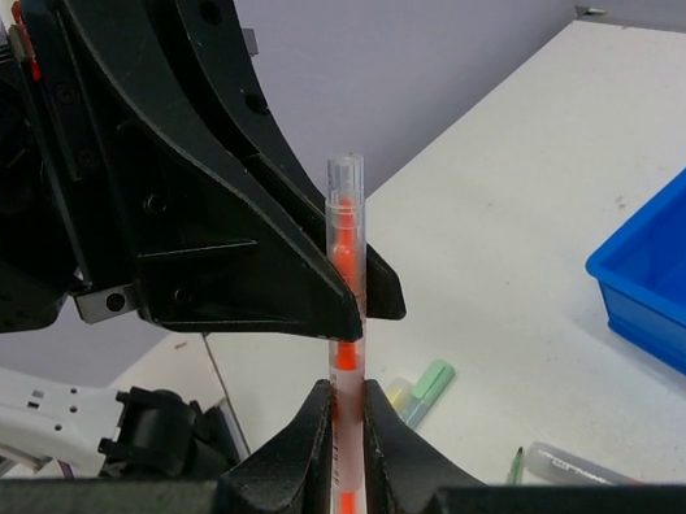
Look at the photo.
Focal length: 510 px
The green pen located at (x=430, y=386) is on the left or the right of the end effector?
right

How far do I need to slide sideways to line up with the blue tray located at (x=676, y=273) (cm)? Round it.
27 cm to the right

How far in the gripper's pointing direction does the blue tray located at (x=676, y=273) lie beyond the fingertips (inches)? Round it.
around 9 in

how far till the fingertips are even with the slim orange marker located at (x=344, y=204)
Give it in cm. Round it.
around 1 cm

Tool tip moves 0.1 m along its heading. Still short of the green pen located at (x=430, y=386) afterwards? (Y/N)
Y

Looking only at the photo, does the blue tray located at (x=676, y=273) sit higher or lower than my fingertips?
higher

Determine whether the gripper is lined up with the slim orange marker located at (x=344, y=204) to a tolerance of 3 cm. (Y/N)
N

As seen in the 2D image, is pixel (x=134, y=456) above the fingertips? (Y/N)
N

